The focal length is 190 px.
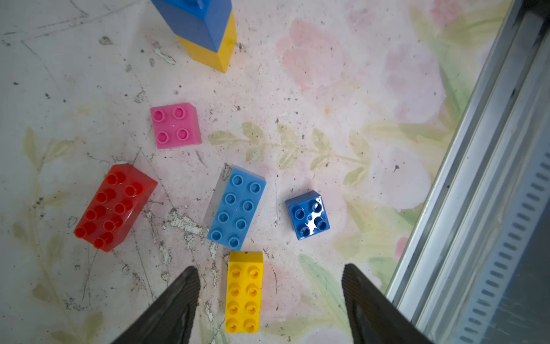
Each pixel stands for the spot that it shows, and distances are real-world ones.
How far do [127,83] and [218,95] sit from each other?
7.9cm

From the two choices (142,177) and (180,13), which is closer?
(180,13)

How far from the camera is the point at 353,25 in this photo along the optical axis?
7.17 inches

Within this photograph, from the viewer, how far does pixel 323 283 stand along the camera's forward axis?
20.2 centimetres

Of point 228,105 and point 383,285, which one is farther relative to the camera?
point 383,285

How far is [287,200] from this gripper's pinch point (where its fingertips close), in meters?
0.098

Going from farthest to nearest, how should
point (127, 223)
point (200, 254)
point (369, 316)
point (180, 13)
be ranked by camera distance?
1. point (200, 254)
2. point (127, 223)
3. point (180, 13)
4. point (369, 316)

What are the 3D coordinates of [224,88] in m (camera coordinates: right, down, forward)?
(-0.043, -0.068, 0.177)

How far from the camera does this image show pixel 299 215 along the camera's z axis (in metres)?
0.172

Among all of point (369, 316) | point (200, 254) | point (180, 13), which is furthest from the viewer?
point (200, 254)

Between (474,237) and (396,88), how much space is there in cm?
17.5

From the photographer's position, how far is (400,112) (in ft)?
0.634

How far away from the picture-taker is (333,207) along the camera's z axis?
0.642 feet

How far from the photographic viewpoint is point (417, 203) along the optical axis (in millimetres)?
203

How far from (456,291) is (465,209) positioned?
86 millimetres

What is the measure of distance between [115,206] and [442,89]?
31.9 centimetres

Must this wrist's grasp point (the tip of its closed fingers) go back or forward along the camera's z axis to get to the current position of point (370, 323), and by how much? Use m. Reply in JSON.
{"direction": "back", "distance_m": 0.023}

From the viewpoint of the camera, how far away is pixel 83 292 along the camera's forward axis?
18.2 cm

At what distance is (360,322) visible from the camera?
81mm

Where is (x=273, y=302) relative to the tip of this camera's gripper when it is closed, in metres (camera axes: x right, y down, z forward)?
(0.002, 0.080, 0.104)

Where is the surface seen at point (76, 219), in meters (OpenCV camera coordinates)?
(-0.178, 0.045, 0.176)

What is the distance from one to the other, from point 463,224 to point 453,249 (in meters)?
0.028

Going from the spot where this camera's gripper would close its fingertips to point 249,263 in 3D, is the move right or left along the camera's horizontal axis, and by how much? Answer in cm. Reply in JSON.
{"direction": "left", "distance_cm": 2.0}

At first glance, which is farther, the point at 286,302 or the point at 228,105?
the point at 286,302

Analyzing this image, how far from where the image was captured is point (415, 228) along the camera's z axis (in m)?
0.206

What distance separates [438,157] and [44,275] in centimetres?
39.9

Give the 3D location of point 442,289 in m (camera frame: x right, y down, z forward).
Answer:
(0.189, 0.126, 0.212)
